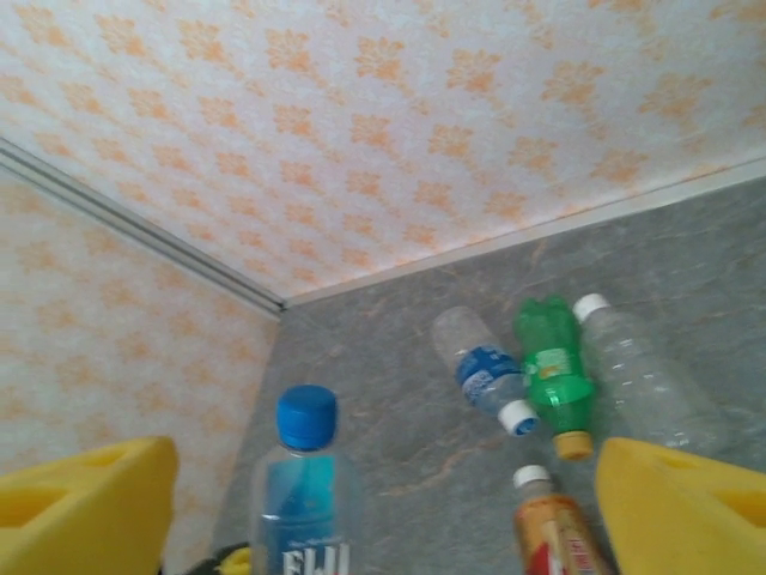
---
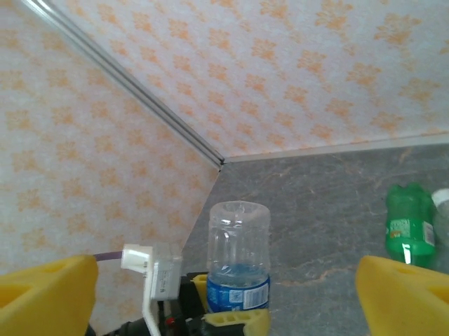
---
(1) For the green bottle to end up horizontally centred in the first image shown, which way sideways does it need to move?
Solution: Left.
